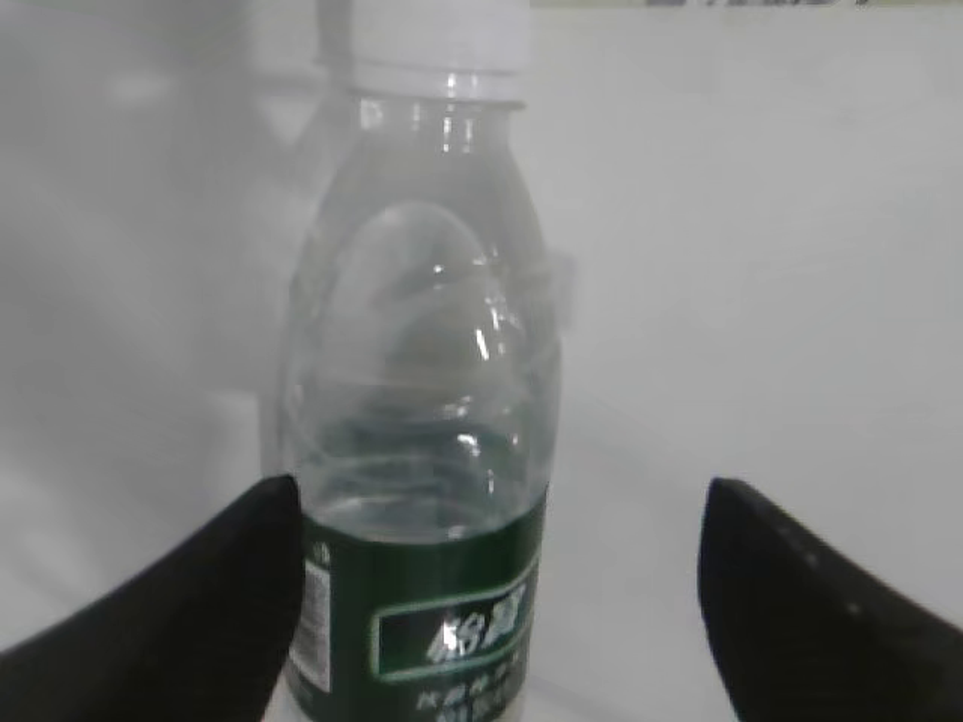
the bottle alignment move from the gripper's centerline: 18 mm left and 6 mm up
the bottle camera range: 184 mm
